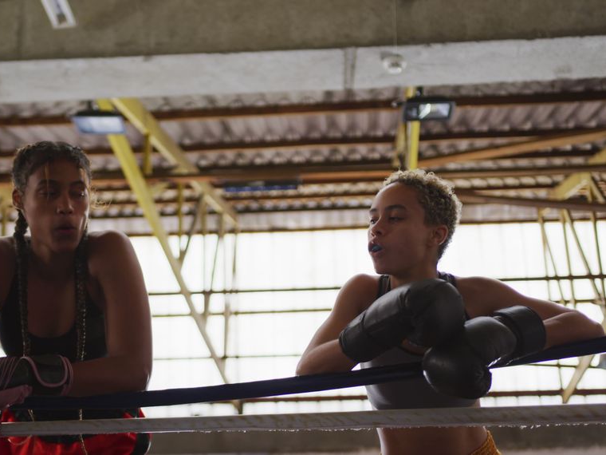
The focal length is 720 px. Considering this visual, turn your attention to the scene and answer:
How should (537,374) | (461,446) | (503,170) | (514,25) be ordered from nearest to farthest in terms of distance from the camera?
(461,446) → (514,25) → (503,170) → (537,374)

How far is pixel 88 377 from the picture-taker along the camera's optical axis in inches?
64.5

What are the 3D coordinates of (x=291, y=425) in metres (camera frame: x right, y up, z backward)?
(-0.02, -0.40, -1.47)

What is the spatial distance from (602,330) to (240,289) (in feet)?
30.9

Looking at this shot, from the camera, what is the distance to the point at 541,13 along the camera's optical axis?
146 inches

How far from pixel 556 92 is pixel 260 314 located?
562 centimetres

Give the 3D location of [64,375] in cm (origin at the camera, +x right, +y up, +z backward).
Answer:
(-53, -33, -157)

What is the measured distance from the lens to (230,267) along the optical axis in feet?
37.2

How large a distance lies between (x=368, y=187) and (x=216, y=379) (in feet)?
12.2

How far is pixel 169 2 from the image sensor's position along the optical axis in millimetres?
3821

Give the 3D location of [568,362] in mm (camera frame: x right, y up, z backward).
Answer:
(3861, -1969, -10710)

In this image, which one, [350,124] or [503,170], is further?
[350,124]

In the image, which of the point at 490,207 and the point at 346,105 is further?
the point at 490,207

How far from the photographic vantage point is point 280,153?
29.3 feet

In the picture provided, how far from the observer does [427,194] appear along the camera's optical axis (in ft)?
7.81

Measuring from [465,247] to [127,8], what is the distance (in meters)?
8.54

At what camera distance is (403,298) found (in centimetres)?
146

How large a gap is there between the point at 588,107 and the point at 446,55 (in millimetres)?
4621

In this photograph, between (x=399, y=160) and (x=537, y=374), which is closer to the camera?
(x=399, y=160)

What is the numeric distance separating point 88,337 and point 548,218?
33.9 feet

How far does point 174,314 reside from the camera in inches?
435

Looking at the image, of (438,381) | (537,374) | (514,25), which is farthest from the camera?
(537,374)

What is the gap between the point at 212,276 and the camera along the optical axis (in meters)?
10.1
